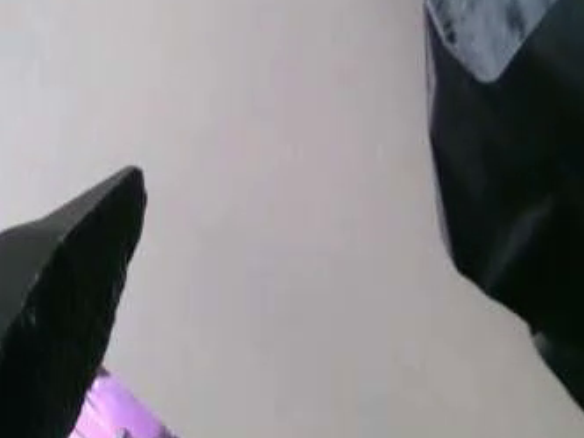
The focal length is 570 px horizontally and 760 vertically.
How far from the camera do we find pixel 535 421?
358 mm

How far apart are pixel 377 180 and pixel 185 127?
0.475 feet

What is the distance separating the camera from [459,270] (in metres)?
0.28

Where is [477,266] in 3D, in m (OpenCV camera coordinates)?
(0.088, 0.017, 0.270)

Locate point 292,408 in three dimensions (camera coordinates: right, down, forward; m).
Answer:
(0.001, 0.125, 0.517)

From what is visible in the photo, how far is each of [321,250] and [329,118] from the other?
0.09m

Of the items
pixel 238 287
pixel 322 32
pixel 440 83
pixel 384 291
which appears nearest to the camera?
pixel 440 83

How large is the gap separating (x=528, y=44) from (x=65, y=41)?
35.1 cm

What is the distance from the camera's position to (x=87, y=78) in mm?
432

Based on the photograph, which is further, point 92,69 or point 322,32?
point 92,69

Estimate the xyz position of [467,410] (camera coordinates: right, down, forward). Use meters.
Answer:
(0.119, 0.097, 0.390)

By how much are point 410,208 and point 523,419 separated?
133 millimetres

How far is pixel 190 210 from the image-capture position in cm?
44.7

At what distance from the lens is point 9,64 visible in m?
0.47

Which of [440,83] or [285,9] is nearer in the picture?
[440,83]

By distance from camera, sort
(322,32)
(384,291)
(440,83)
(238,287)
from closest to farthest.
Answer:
(440,83) → (322,32) → (384,291) → (238,287)

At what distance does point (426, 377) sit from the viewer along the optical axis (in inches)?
15.57

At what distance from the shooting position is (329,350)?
0.44 meters

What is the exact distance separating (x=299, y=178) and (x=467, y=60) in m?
0.19

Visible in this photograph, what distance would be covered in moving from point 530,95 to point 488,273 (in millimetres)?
98

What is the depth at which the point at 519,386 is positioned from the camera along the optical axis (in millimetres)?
351

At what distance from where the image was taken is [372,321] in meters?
0.40
